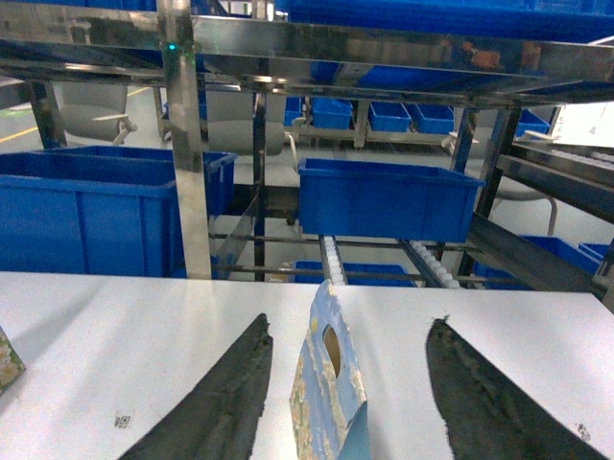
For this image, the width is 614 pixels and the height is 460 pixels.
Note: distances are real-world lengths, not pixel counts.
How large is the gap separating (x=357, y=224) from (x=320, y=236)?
0.101m

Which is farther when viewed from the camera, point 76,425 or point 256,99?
point 256,99

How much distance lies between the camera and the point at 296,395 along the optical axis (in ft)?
1.195

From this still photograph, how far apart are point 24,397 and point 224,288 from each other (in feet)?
0.830

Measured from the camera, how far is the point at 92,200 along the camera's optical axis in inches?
23.61

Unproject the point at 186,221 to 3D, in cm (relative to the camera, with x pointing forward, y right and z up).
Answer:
(53.4, -18.2, 2.3)

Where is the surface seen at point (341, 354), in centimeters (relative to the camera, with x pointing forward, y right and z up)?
(27.3, 1.7, -8.3)

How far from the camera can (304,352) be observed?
354mm

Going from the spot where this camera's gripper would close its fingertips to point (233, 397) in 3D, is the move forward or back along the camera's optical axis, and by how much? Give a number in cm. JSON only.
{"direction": "back", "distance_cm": 3.2}

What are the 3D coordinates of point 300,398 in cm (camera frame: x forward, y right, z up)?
(35.2, -1.5, -14.8)

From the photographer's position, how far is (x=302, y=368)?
1.167ft

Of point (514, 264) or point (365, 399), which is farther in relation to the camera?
point (514, 264)

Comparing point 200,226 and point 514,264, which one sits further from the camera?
point 514,264

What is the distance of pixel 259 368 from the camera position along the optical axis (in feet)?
0.271

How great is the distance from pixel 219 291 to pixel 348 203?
506 mm

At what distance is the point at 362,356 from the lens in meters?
0.465

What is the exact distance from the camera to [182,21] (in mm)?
417

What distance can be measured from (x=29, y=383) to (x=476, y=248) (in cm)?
101.2

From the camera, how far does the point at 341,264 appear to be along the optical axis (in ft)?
2.709

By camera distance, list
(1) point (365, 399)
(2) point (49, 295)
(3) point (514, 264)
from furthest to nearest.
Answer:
(3) point (514, 264), (2) point (49, 295), (1) point (365, 399)

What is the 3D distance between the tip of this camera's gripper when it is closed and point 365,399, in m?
0.148

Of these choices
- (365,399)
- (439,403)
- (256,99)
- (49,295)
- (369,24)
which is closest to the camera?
(439,403)

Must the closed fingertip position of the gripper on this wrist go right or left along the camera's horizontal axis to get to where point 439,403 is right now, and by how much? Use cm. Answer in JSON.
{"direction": "right", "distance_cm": 1.9}

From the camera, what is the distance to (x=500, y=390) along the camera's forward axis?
7.3 cm

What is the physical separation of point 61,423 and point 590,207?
3.152 feet

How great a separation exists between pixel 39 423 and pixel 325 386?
0.944 feet

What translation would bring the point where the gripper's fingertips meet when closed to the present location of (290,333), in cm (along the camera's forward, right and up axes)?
(39.2, -4.3, -10.1)
